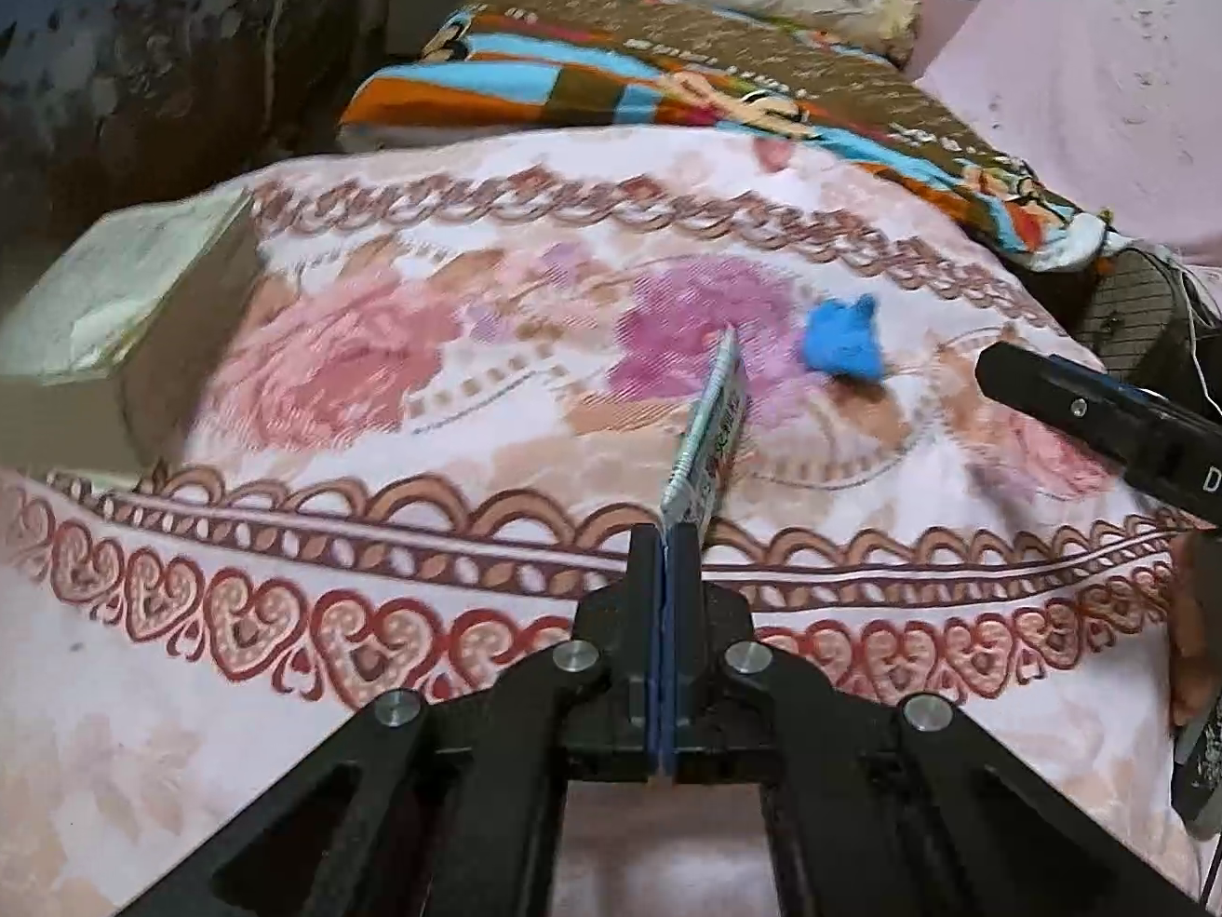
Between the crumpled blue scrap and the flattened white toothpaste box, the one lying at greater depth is the crumpled blue scrap.
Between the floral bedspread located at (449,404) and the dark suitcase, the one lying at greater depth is the dark suitcase.
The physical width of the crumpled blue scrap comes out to 2.9 cm.
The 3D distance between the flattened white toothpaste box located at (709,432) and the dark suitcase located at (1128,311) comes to 97.8 cm.
